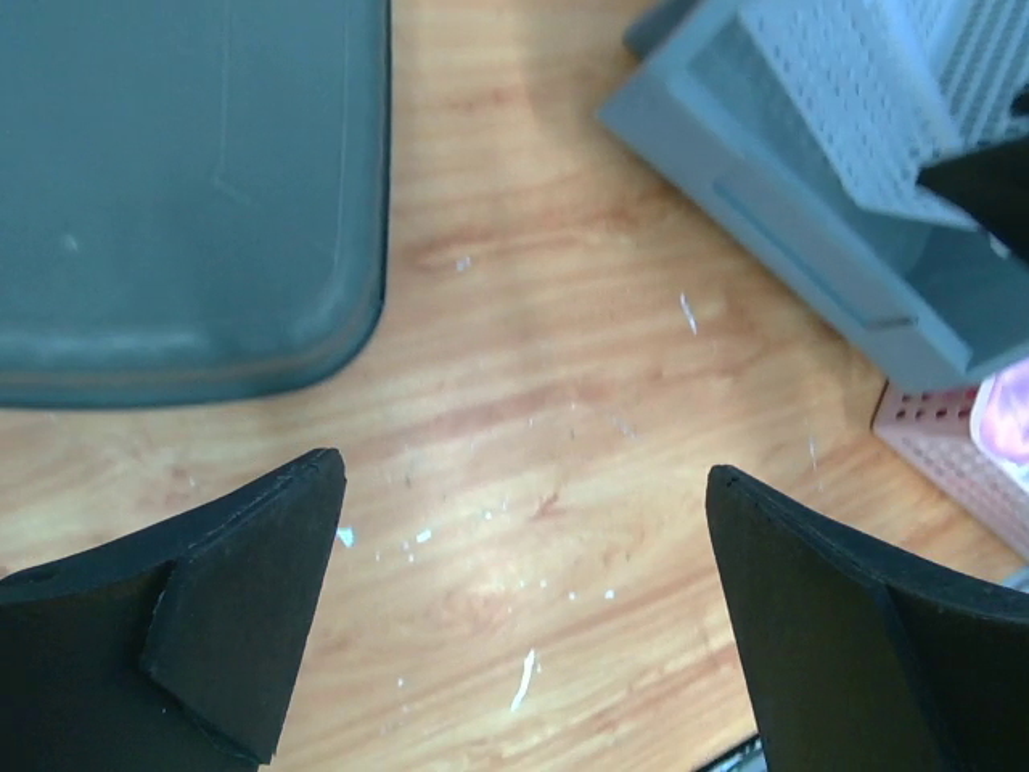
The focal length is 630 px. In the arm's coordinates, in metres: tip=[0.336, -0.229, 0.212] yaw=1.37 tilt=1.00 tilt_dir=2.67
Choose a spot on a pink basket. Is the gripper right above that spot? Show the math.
Pink basket: at (923, 427)
Going straight down, the gripper lands at: (376, 448)
Gap right in the image ≈ 0.383 m
Gap up in the image ≈ 0.023 m
Image right, in the arm's axes = (cos(yaw), sin(yaw)) = (cos(1.37), sin(1.37)) = (0.199, 0.980)
Image up, in the arm's axes = (-sin(yaw), cos(yaw)) = (-0.980, 0.199)
Move = gap right × image right + gap up × image up = 0.383 × (0.199, 0.980) + 0.023 × (-0.980, 0.199) = (0.054, 0.380) m
Target = tip + move = (0.336, -0.229) + (0.054, 0.380) = (0.390, 0.151) m
Length of the move = √(0.054² + 0.380²) = 0.384 m
Lined up (within 0.02 m)? 0.384 ≥ 0.02, so no
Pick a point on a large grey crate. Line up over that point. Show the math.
Large grey crate: at (795, 224)
Going straight down, the gripper lands at: (376, 448)
Gap right in the image ≈ 0.213 m
Gap up in the image ≈ 0.131 m
Image right, in the arm's axes = (cos(yaw), sin(yaw)) = (cos(1.37), sin(1.37)) = (0.199, 0.980)
Image up, in the arm's axes = (-sin(yaw), cos(yaw)) = (-0.980, 0.199)
Move = gap right × image right + gap up × image up = 0.213 × (0.199, 0.980) + 0.131 × (-0.980, 0.199) = (-0.086, 0.235) m
Target = tip + move = (0.336, -0.229) + (-0.086, 0.235) = (0.250, 0.006) m
Length of the move = √((-0.086)² + 0.235²) = 0.250 m
Lined up already (within 0.02 m)? 0.250 ≥ 0.02, so no
